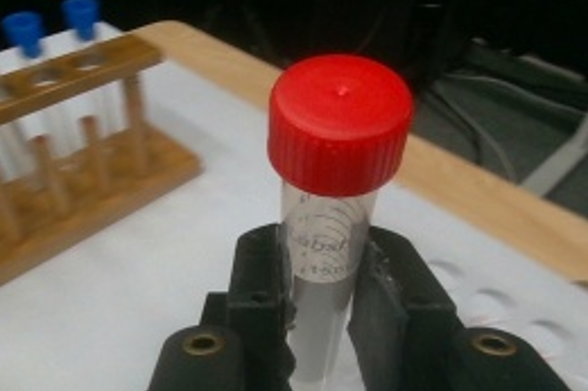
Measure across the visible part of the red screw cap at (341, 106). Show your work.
Real size ~ 1.8 cm
Edge pixels: (336, 196), (344, 56)
Size in the image = sqrt((344 - 336)**2 + (196 - 56)**2) = 140 px
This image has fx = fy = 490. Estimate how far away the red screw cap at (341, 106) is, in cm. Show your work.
Depth = focal length * real size / size in the image = 490 * 1.8 / 140 = 6.3 cm
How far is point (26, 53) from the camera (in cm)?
26.9
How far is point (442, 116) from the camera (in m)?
1.654
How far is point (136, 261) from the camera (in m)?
0.306
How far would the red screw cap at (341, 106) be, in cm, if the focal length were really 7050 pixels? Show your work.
Depth = focal length * real size / size in the image = 7050 * 1.8 / 140 = 90.6 cm
